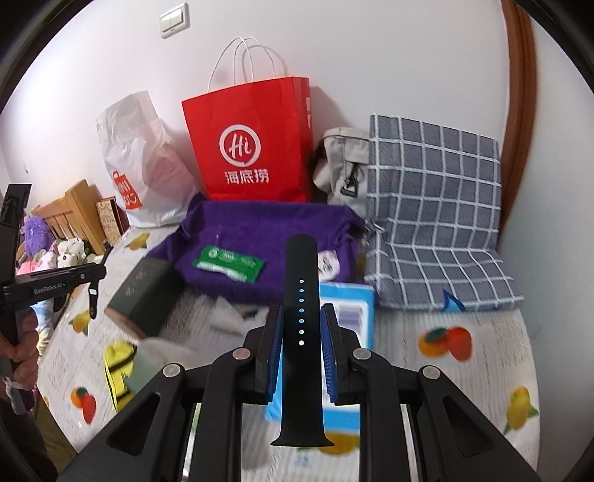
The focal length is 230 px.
range to the surface at x=424, y=122 (inches) ... 11
viewer distance to the surface at x=328, y=419 (inches) ... 6
the surface at x=464, y=369 distance to camera (inches) ... 8
